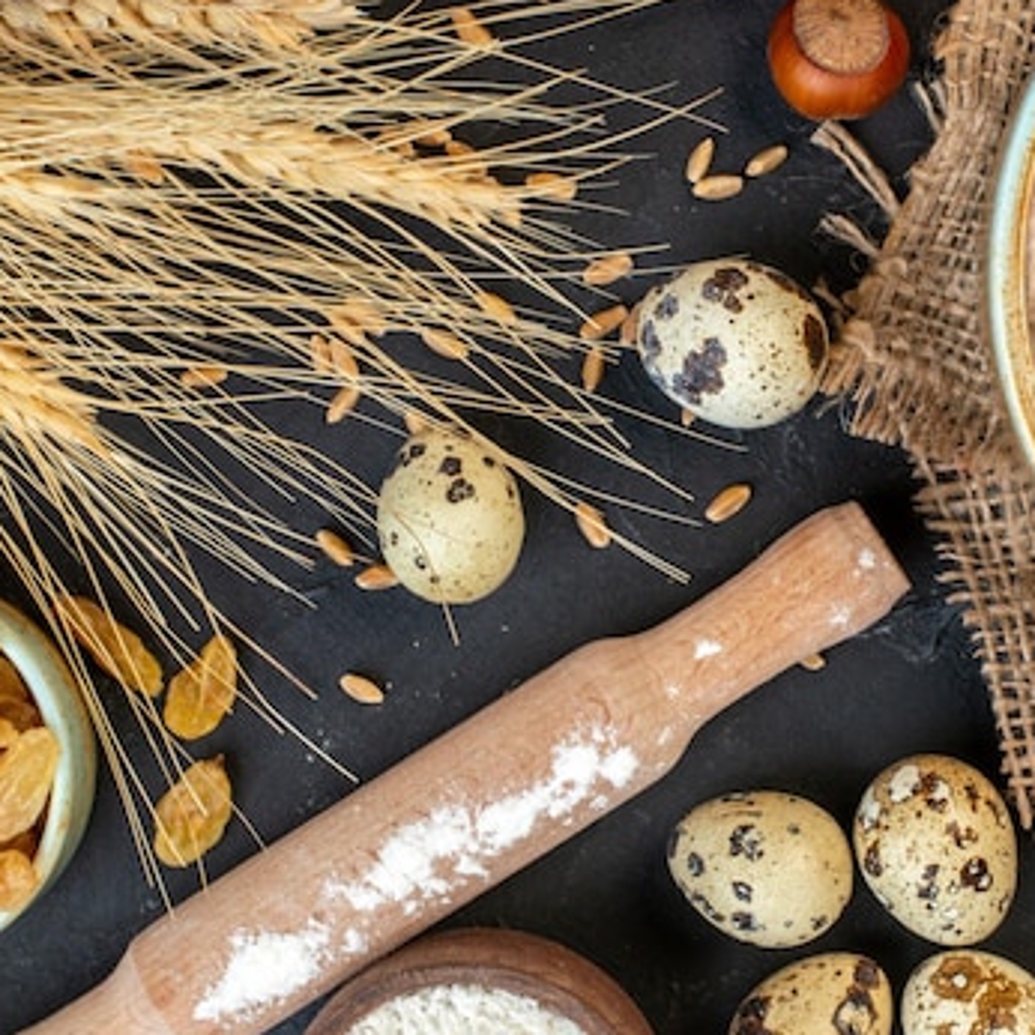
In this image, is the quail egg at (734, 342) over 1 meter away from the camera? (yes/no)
No.
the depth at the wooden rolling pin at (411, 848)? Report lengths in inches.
22.1 inches.
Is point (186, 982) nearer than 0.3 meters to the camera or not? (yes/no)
No.
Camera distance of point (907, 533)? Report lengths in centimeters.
58.6 centimeters.
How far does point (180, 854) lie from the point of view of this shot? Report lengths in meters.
0.579 meters.
